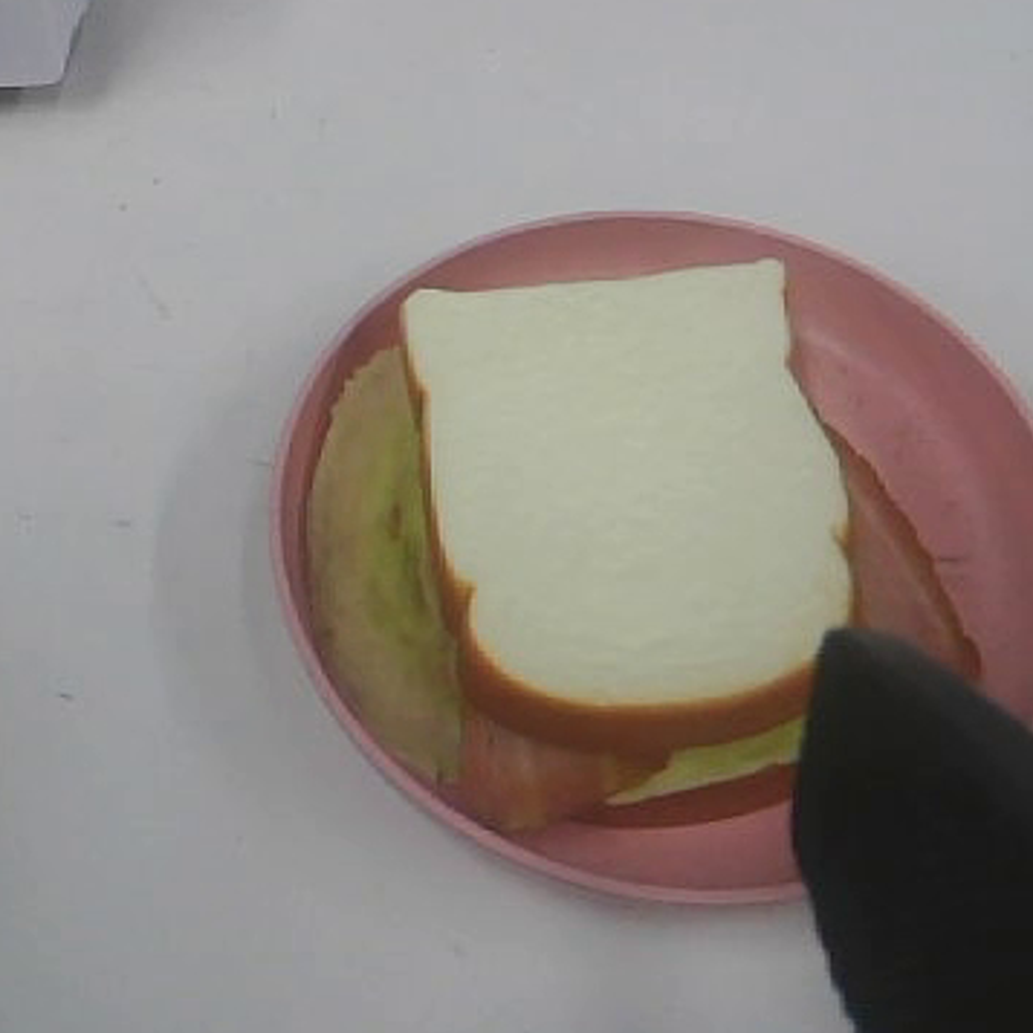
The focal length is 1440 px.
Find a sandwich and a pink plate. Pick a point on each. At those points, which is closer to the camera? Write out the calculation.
Sandwich: at (594, 533), depth ≈ 35.1 cm
Pink plate: at (889, 374), depth ≈ 42.6 cm
Comparison: 35.1 < 42.6
Closer: sandwich
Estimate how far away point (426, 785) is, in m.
0.352
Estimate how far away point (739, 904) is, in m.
0.323
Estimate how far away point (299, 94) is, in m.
0.541
